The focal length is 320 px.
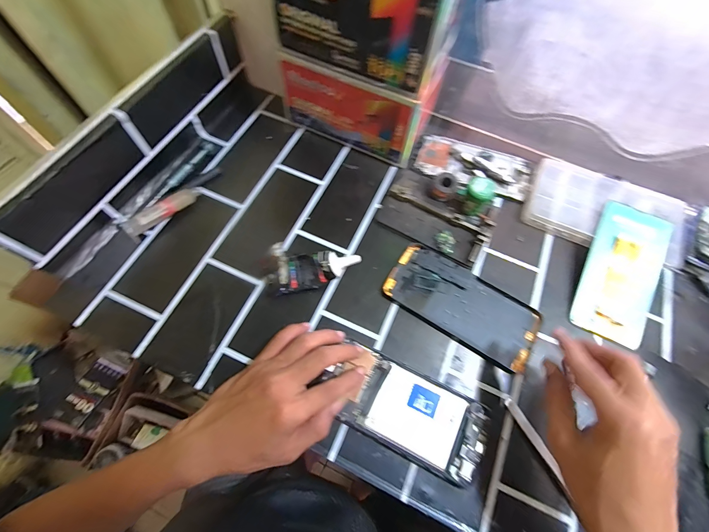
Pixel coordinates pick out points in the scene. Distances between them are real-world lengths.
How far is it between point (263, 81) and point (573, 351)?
0.510m

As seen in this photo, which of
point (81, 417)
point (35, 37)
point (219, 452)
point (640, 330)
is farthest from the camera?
point (81, 417)

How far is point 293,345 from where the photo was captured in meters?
0.282

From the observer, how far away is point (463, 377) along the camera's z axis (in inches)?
12.39

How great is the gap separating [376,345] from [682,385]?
0.319 meters

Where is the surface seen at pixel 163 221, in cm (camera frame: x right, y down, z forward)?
(-21.9, -5.1, 36.3)

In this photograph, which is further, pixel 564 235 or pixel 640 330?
pixel 564 235

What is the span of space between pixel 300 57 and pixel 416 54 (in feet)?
0.446

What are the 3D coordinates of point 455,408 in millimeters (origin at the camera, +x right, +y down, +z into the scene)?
(94, 133, 296)

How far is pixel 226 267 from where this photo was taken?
349 millimetres

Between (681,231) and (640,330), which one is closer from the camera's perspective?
(640,330)

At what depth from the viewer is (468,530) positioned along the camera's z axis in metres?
0.267

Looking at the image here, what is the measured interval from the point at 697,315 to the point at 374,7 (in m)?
0.465

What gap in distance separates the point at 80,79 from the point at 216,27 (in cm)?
38.9

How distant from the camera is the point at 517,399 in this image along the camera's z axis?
1.020 feet

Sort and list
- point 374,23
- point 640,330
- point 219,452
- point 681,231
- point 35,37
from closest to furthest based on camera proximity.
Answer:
point 219,452 → point 374,23 → point 640,330 → point 681,231 → point 35,37

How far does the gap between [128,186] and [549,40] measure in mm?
476

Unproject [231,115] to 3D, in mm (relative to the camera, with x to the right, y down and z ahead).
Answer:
(-177, -217, 457)

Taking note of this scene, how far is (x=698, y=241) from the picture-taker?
0.357m

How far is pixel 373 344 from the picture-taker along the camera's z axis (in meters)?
0.325

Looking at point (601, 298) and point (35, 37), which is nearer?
point (601, 298)

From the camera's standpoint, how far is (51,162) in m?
0.280

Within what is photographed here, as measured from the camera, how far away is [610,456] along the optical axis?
20.0 cm
